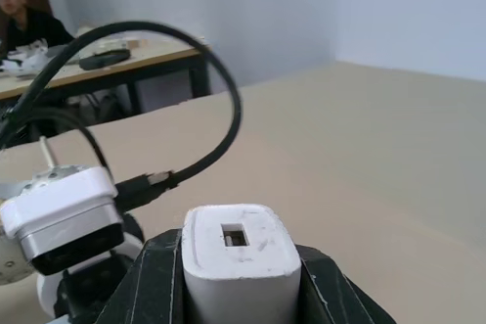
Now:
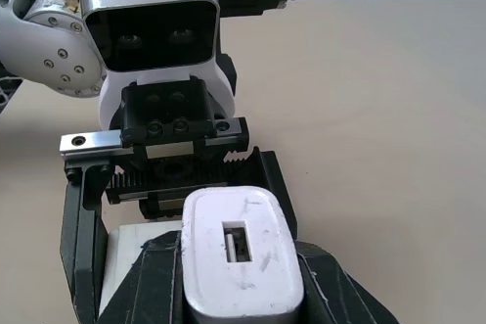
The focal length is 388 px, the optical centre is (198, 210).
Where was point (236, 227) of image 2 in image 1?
moved
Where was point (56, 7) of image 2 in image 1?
out of view
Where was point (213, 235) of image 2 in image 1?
moved
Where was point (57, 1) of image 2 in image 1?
out of view
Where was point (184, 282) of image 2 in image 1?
on the gripper
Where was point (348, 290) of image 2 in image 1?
on the gripper
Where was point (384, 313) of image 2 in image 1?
on the gripper
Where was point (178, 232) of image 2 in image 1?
on the gripper
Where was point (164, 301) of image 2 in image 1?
on the gripper
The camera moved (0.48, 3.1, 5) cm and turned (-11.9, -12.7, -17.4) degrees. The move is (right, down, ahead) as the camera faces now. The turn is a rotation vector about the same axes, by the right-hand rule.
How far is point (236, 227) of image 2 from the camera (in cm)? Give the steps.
Same point in image 1: it moved, so can't triangulate
Depth ≈ 8.3 cm
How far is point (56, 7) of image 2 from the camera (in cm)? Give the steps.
Same point in image 1: out of view, so can't triangulate
Depth ≈ 20.7 cm
